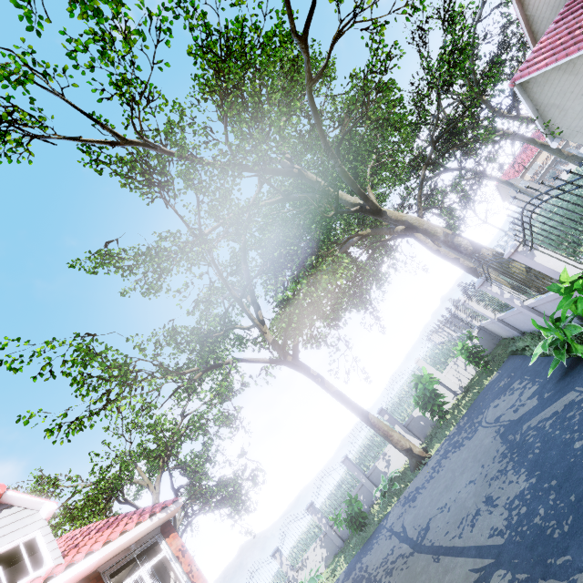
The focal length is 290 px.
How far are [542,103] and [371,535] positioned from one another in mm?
22893

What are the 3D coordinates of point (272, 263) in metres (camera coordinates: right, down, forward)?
(-1.06, -1.58, 16.58)

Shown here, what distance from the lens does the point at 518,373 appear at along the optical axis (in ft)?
30.9

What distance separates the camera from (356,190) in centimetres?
1154

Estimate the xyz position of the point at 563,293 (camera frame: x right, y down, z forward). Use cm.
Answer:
(478, 4, 512)

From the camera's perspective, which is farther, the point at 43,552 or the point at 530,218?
the point at 43,552

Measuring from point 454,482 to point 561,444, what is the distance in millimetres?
4087

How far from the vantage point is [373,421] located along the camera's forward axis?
44.4ft

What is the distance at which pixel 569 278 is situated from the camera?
5082mm

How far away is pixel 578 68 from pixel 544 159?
5519cm

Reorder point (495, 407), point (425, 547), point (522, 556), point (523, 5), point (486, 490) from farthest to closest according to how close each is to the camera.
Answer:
point (523, 5), point (495, 407), point (425, 547), point (486, 490), point (522, 556)

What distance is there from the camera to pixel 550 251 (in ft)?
18.7

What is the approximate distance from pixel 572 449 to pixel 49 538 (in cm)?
1304

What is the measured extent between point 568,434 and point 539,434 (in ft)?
3.05

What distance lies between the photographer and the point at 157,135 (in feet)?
37.4

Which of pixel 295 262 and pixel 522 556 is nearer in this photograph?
pixel 522 556

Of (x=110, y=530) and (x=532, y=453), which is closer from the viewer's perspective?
(x=532, y=453)

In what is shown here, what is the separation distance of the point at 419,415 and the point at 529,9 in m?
23.6

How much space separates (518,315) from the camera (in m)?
9.62

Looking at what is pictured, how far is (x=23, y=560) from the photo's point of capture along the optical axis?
869cm

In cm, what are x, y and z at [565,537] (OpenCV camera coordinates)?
(368, 332, 392)

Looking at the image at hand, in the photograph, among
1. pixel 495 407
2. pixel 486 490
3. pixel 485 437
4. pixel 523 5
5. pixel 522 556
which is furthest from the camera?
pixel 523 5

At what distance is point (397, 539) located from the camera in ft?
30.4
